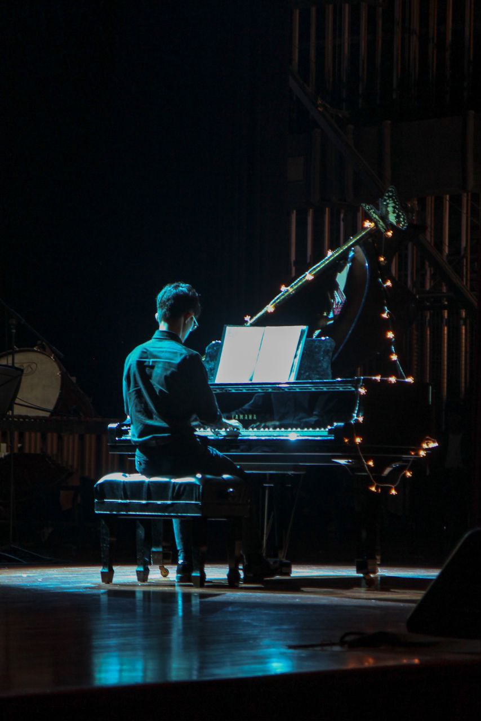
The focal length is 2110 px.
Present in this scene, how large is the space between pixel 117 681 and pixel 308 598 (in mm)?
4188

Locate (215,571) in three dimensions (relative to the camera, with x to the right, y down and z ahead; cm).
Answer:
(-13, 114, 1137)

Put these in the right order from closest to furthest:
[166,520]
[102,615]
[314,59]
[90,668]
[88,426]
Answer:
[90,668], [102,615], [166,520], [88,426], [314,59]

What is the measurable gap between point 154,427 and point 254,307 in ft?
22.1

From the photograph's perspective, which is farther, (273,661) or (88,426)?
(88,426)

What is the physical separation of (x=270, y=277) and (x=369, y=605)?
8.26 metres

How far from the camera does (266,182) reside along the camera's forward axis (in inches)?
653

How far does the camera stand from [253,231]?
53.5ft

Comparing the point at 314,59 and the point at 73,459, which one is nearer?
the point at 73,459

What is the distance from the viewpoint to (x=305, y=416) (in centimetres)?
1024

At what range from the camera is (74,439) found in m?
15.3

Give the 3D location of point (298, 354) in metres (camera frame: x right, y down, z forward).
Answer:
(0.28, -0.03, 10.35)

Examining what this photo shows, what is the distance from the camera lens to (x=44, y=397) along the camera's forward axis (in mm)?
16109

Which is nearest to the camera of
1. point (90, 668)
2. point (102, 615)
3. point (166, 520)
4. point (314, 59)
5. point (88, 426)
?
point (90, 668)

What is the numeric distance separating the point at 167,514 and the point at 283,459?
34.1 inches

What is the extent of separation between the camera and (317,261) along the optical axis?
21.9m

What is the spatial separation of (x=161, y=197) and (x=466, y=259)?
5.76 meters

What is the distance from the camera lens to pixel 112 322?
16422 mm

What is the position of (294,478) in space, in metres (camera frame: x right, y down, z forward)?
(0.28, 0.61, 10.97)

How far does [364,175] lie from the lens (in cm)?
2045

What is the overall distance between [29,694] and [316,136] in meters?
17.3

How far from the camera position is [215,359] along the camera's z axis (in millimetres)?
11000

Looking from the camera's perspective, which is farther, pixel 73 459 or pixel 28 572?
pixel 73 459
